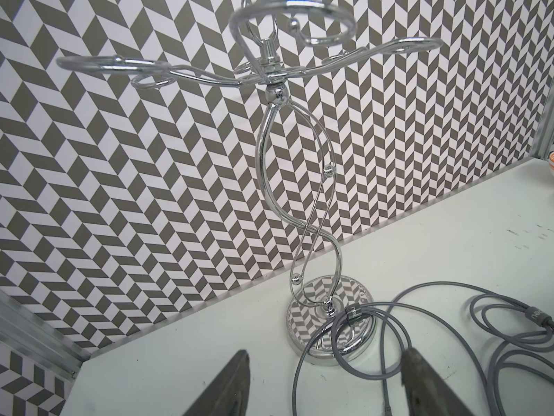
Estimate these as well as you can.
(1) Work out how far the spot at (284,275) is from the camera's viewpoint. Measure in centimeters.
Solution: 47.0cm.
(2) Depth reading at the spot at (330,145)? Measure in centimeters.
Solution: 41.9cm.
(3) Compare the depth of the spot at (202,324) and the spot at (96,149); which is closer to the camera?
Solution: The spot at (96,149).
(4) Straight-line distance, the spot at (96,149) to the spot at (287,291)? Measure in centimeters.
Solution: 34.7cm.
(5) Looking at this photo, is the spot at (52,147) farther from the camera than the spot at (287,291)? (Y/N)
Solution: N.
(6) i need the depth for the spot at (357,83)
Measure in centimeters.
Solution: 38.7cm.
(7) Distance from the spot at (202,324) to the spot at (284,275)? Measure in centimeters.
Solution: 16.8cm.
